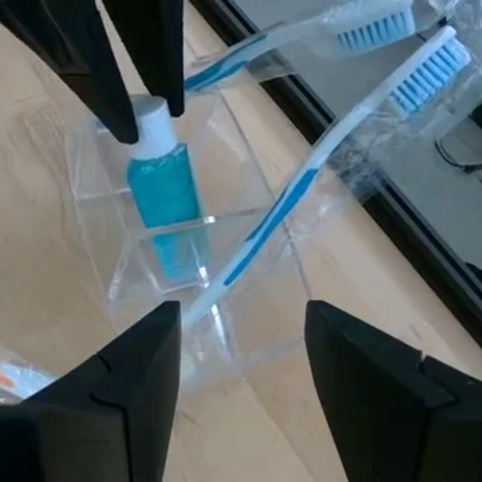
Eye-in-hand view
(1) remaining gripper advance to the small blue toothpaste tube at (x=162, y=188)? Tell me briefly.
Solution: Around 0.112 meters to go.
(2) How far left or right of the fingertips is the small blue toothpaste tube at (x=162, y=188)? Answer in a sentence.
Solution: It's 0.029 meters to the left.
